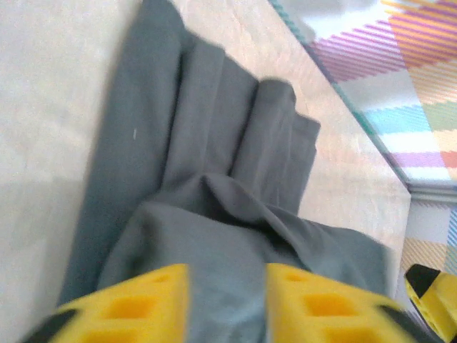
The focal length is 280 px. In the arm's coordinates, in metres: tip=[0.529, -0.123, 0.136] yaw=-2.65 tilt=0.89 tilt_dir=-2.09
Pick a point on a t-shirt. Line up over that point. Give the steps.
T-shirt: at (214, 143)
Where the gripper would land: (97, 229)
Offset right in the image ≈ 0.093 m
Offset up in the image ≈ 0.056 m
Image right, in the arm's axes = (cos(yaw), sin(yaw)) = (cos(-2.65), sin(-2.65)) = (-0.882, -0.472)
Image up, in the arm's axes = (-sin(yaw), cos(yaw)) = (0.472, -0.882)
Move = offset right · image right + offset up · image up = 0.093 · (-0.882, -0.472) + 0.056 · (0.472, -0.882) = (-0.056, -0.093) m
Goal = tip + move = (0.529, -0.123) + (-0.056, -0.093) = (0.473, -0.216) m
Distance to move = √((-0.056)² + (-0.093)²) = 0.109 m
Lined up to begin with (within 0.02 m)? 0.109 ≥ 0.02, so no
